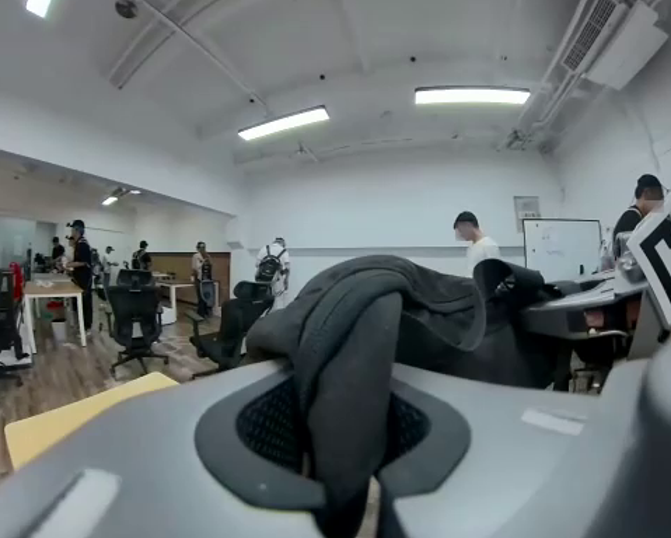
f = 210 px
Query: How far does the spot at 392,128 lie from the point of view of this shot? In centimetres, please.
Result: 284.6 centimetres.
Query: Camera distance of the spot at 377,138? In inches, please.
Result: 117.7 inches.
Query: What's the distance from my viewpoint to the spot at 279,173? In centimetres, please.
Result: 383.4 centimetres.
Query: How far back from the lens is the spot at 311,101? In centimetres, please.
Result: 237.9 centimetres.
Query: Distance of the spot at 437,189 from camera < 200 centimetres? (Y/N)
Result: N.
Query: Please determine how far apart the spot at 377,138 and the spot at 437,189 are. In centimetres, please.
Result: 126.9 centimetres.
